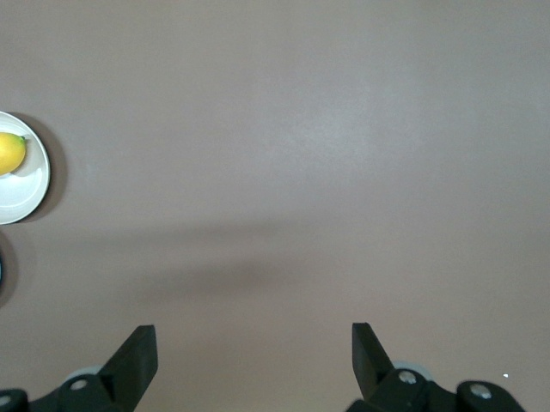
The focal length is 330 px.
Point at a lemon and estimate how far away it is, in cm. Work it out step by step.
Location: (12, 143)
Edge pixels: (12, 134), (12, 171)
Span in pixels = 171 - 134 = 37 px
Actual span: about 6.2 cm
Distance from the camera = focal length * actual span / span in pixels = 330 * 6.2 / 37 = 55.3 cm
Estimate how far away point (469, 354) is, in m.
0.608
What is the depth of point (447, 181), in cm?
57.6
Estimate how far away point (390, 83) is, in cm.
56.2
